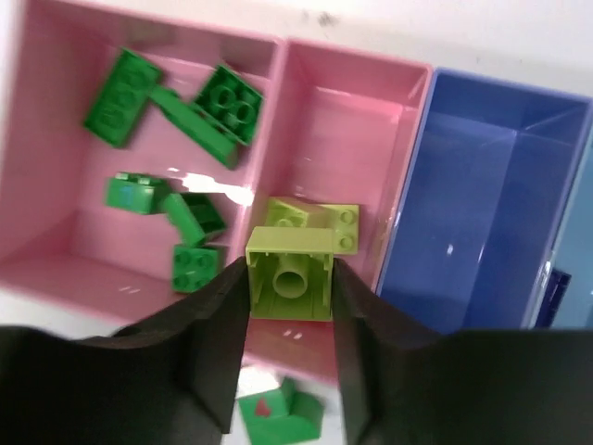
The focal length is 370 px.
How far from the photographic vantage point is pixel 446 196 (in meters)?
0.241

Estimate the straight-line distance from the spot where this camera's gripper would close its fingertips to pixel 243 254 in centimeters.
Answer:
5.2

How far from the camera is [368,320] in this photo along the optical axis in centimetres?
8.4

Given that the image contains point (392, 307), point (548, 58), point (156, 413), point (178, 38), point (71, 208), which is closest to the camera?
point (156, 413)

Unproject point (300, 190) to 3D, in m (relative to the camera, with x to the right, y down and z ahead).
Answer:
(-0.003, -0.020, 0.255)

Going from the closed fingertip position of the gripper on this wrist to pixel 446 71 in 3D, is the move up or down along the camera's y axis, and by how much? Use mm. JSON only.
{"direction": "up", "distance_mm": 89}

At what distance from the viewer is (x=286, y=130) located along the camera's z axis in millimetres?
218

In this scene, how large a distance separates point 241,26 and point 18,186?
0.178 metres

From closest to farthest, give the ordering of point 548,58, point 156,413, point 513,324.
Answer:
1. point 156,413
2. point 513,324
3. point 548,58

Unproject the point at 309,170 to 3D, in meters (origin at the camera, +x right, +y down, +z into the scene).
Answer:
(0.003, -0.035, 0.253)

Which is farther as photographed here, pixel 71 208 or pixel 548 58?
pixel 71 208

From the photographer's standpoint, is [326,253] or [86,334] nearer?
[326,253]

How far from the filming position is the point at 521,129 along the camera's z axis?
0.226 metres

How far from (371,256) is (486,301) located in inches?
3.00

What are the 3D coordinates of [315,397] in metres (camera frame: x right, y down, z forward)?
(0.008, 0.129, 0.263)

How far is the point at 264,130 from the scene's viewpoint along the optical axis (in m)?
0.185

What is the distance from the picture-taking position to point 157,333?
7.4 centimetres

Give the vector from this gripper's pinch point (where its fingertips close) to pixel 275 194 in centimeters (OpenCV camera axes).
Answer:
(-1.2, -3.5, 8.0)

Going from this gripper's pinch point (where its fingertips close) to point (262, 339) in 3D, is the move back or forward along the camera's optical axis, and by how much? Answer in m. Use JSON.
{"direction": "forward", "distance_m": 0.059}

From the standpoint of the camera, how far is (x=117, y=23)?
209 millimetres

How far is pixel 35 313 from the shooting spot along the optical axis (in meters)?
0.287

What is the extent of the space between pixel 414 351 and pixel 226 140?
0.206m

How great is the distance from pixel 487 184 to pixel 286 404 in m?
0.195

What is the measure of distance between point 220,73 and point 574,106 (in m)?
0.199

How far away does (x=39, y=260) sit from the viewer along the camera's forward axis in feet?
0.807

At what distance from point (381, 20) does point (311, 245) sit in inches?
7.31

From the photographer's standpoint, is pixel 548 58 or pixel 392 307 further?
pixel 548 58
